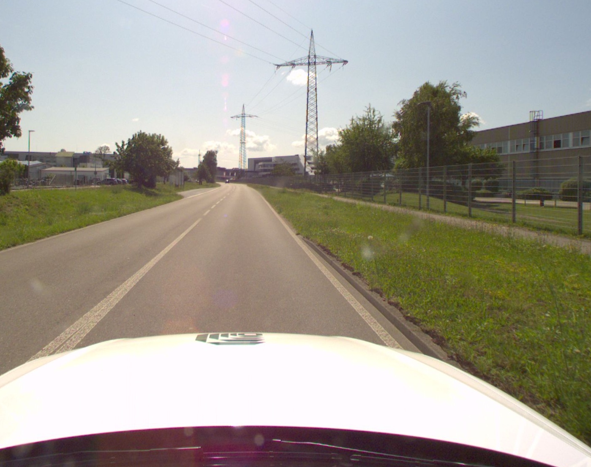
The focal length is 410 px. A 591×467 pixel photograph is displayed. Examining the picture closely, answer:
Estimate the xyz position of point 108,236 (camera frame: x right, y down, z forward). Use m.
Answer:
(-5.18, 0.13, 10.70)

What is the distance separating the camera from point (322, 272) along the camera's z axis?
7.14 metres

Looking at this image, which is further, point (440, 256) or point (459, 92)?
point (459, 92)

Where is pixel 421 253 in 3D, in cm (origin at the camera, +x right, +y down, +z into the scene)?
(223, 32, 820)

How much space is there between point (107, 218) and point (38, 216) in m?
3.29

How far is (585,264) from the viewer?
7543 millimetres

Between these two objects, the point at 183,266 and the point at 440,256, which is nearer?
the point at 183,266

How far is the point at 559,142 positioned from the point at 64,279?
69.8 m

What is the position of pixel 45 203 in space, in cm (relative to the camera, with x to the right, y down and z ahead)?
(-1173, -128, 1752)

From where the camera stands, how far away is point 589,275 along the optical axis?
6906 millimetres

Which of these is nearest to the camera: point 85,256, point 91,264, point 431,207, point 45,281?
point 45,281

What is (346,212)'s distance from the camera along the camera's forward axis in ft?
60.2

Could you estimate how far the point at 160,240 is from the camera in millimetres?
10226

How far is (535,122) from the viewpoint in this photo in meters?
60.0

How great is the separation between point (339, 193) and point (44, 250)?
31678 mm

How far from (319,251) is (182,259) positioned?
2.80 m

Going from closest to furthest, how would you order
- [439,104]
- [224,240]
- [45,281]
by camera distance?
[45,281]
[224,240]
[439,104]

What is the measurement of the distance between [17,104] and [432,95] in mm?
27451

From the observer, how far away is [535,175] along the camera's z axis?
1328 centimetres

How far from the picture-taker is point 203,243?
995 centimetres

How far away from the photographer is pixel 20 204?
15408mm

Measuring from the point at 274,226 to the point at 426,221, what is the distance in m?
4.67

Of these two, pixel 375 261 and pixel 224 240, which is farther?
pixel 224 240
